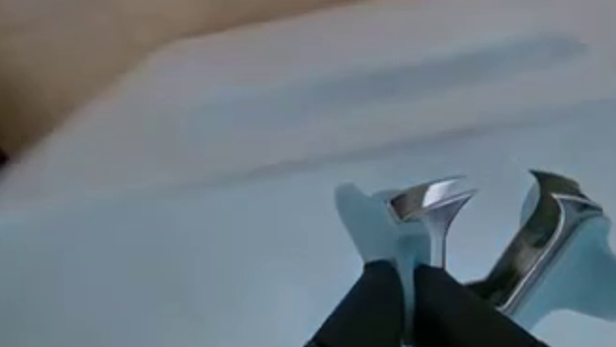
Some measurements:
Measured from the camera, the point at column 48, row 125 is 6.1 in away.
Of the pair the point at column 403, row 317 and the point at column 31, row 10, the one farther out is the point at column 31, row 10.
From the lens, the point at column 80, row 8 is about 5.5 in away.
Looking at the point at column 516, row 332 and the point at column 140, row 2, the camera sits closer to the point at column 516, row 332.
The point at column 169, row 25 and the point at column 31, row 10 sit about 1.2 in from each other.
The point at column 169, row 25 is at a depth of 5.6 in.
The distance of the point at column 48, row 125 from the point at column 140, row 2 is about 1.6 in.
